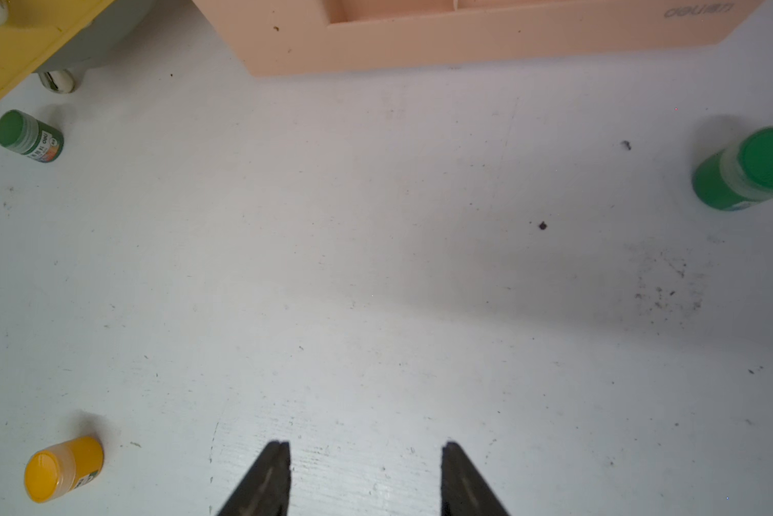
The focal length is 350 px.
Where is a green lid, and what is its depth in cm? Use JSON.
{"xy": [9, 130], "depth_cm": 30.0}
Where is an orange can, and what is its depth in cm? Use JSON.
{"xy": [63, 465], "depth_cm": 24.6}
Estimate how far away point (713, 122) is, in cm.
21.3
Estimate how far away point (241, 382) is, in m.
0.256
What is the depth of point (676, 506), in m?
0.190
